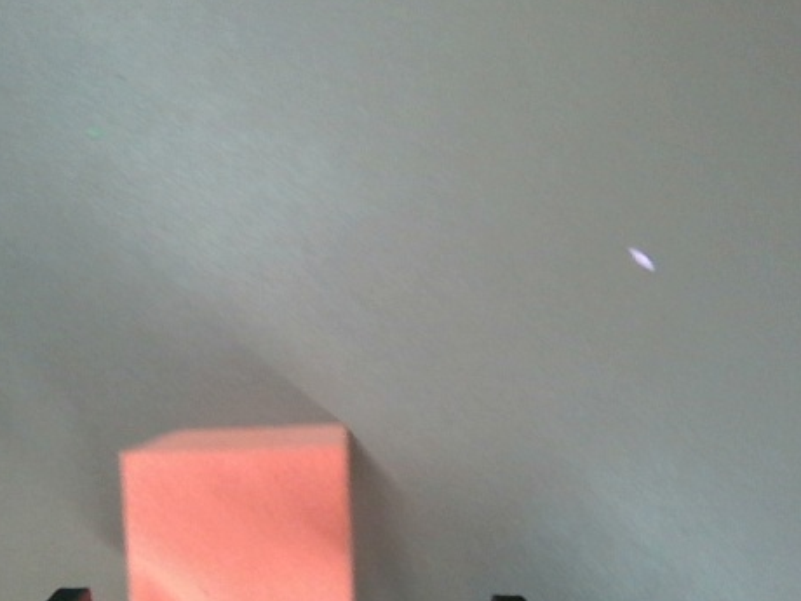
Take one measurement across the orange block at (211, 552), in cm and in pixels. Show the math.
Real size ≈ 5.9 cm
Edges: (128, 556), (350, 547)
Size in pixels = sqrt((350 - 128)^2 + (556 - 547)^2) = 222 px
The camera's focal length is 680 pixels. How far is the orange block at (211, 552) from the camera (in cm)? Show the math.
Distance = focal length * real size / size in pixels = 680 * 5.9 / 222 = 18.1 cm
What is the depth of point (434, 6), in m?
0.23
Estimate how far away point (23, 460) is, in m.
0.24
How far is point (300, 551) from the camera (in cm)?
17.7
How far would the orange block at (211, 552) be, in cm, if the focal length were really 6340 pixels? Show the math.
Distance = focal length * real size / size in pixels = 6340 * 5.9 / 222 = 168.5 cm
